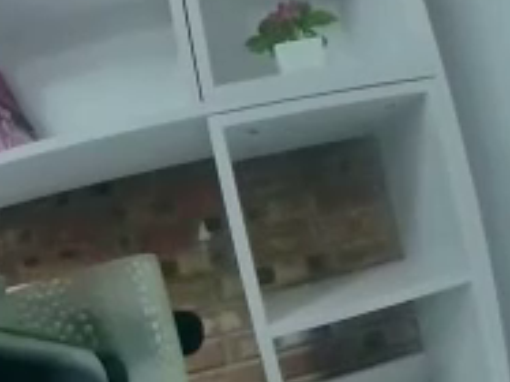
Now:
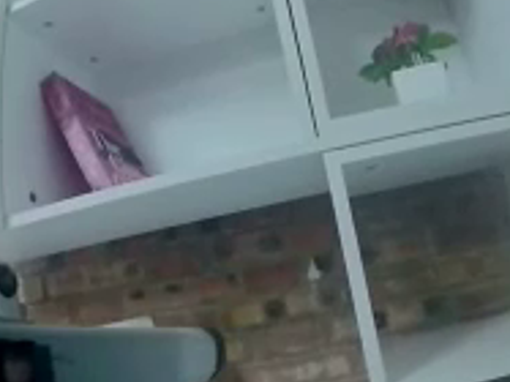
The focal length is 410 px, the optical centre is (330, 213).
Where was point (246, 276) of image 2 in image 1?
[139, 239]
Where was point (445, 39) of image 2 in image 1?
[325, 17]
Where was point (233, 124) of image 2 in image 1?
[124, 90]
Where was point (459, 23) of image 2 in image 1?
[341, 1]
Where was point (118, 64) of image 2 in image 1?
[10, 29]
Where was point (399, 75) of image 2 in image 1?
[282, 47]
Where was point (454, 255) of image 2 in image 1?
[333, 215]
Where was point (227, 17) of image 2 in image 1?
out of view
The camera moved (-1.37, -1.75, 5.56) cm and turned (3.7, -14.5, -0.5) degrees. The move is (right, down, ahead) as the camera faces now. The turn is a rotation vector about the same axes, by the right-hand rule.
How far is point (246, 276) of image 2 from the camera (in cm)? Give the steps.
In image 1: (139, 239)
Lens distortion: too large to triangulate
Estimated depth ≈ 71.0 cm
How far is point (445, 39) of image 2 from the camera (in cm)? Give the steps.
In image 1: (325, 17)
Lens distortion: too large to triangulate
Estimated depth ≈ 49.4 cm
